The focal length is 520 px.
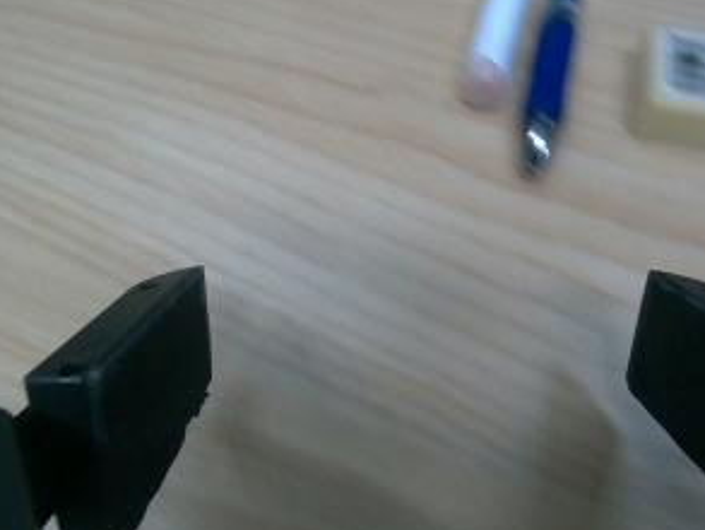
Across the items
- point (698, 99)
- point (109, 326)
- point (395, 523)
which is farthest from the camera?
point (698, 99)

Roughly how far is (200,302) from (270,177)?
56 mm

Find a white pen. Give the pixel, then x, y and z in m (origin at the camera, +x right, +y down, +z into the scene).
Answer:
[496,42], at (0.040, -0.062, 0.145)

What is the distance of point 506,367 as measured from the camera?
0.365 feet

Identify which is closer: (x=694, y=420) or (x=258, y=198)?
(x=694, y=420)

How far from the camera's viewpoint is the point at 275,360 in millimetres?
113

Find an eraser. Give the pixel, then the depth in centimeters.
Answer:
(684, 85), 13.4 centimeters

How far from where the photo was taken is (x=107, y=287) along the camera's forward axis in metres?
0.123

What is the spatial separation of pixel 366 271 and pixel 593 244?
0.182 feet

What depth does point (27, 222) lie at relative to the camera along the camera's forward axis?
13.2 cm

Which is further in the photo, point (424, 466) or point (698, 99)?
point (698, 99)

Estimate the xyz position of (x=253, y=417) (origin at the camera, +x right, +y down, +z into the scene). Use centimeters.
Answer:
(-2.0, 3.1, 10.7)

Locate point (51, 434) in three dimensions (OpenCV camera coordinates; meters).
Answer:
(-0.036, 0.020, 0.062)

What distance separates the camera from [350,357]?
113mm

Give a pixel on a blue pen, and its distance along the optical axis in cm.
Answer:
(547,83), 14.1 cm

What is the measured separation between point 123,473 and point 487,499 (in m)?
0.066

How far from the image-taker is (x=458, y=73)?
0.512 feet

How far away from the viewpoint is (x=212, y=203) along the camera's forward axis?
0.134 metres

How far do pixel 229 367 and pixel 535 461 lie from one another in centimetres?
6.6

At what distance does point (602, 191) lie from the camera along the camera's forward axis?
0.133m
